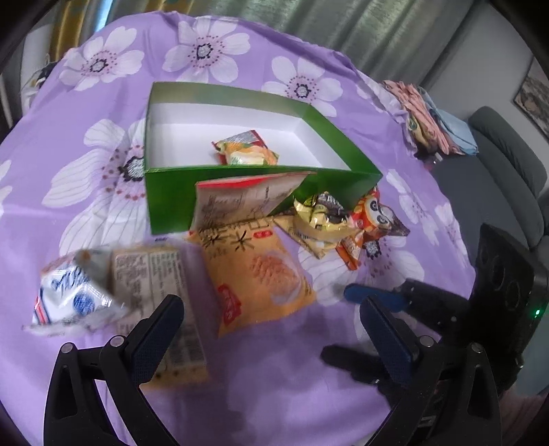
Query: pixel (159, 236) vs the panda packet at (374, 223), which is further away
Answer in JSON.
Result: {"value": "panda packet at (374, 223)"}
Query: Between the gold packet at (319, 216) and the orange rice-cracker packet at (254, 274), which is at greater depth? Answer in JSON.
Result: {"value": "gold packet"}
Query: depth check: the green open box at (178, 199) beyond pixel (365, 318)? Answer in JSON.
Result: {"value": true}
Query: depth from camera for the beige packet at (154, 285)
Measure in mm. Answer in JSON.
Result: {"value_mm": 120}
Query: I'd like the distance from the camera to pixel (399, 282). Measure in mm. Answer in JSON.
Result: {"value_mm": 238}
Query: Judging by depth only, is pixel (314, 149) nearer to the viewer than pixel (445, 224)? Answer in JSON.
Result: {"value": true}
Query: Straight-line distance, the gold packet at (319, 216) to the green open box at (178, 199) (mm)? Answer in JSON.
Result: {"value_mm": 115}
